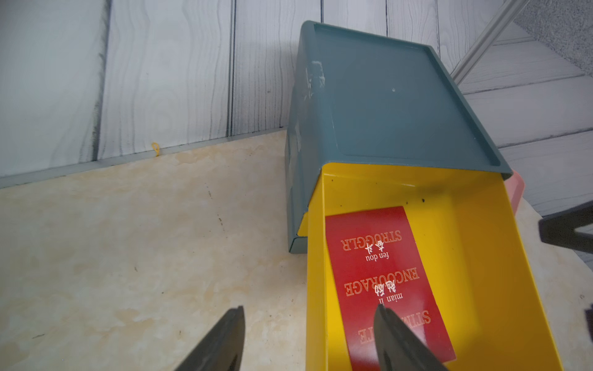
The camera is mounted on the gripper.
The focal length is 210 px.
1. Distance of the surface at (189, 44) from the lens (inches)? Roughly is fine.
12 in from the camera.
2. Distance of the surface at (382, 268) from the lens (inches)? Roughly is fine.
8 in from the camera.
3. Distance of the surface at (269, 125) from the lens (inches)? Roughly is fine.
19 in from the camera.
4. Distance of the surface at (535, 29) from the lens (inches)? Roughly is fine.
19 in from the camera.
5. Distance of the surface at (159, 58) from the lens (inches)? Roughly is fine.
12 in from the camera.
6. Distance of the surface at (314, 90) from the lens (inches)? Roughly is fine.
8 in from the camera.
